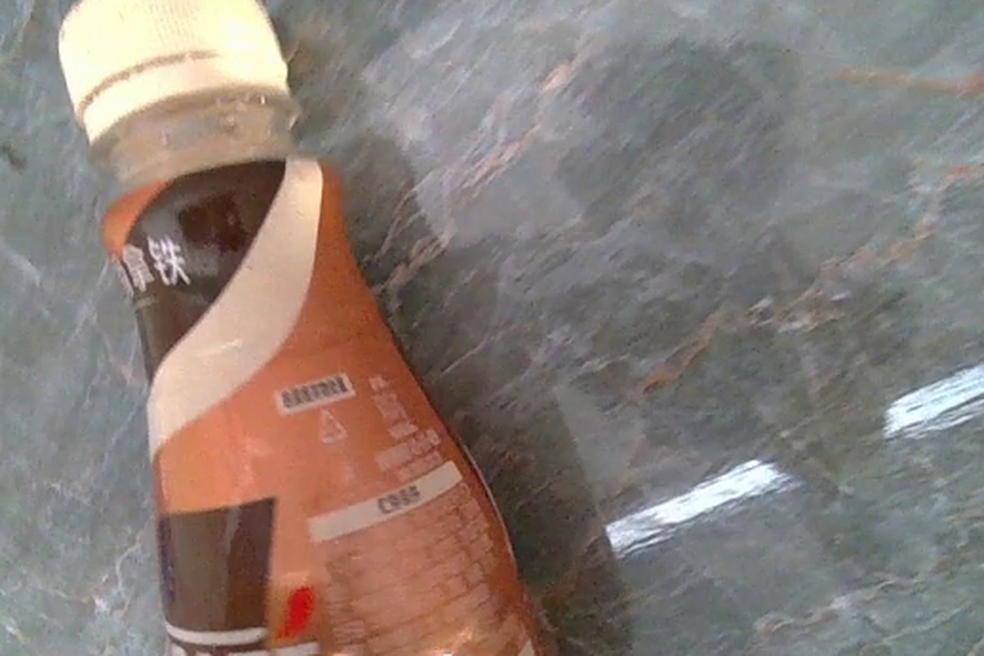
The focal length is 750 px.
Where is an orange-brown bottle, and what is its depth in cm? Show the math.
Pixel: (353, 634)
Endpoints: (154, 492), (433, 409)
Apparent size = √((433 - 154)² + (492 - 409)²) = 291 px
True size ≈ 4.3 cm
Depth = focal length × true size / apparent size = 750 × 4.3 / 291 = 11.1 cm
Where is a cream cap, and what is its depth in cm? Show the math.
Pixel: (149, 38)
Endpoints: (64, 69), (269, 20)
Apparent size = √((269 - 64)² + (69 - 20)²) = 211 px
True size ≈ 3.1 cm
Depth = focal length × true size / apparent size = 750 × 3.1 / 211 = 11.0 cm
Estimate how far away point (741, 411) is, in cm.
12.6
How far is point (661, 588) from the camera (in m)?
0.142
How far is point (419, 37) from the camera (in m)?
0.119
